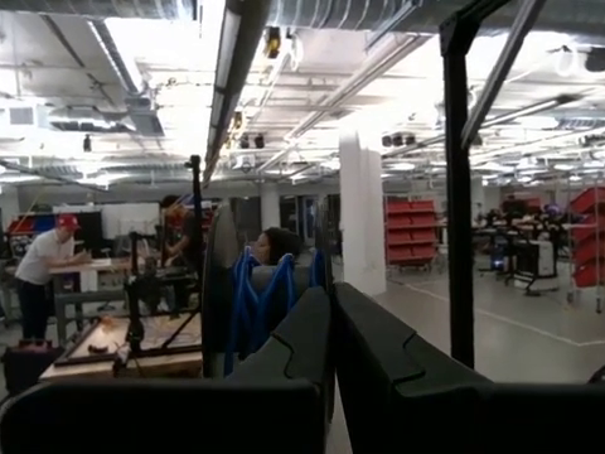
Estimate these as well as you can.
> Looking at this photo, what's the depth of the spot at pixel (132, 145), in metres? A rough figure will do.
5.41
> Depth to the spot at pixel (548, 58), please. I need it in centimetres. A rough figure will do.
387
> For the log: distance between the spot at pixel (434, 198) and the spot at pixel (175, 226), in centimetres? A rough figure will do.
386
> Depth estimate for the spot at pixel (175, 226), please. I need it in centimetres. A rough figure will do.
373
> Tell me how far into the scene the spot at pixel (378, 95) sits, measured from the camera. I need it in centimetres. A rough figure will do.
491
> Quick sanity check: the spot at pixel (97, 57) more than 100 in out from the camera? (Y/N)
Y
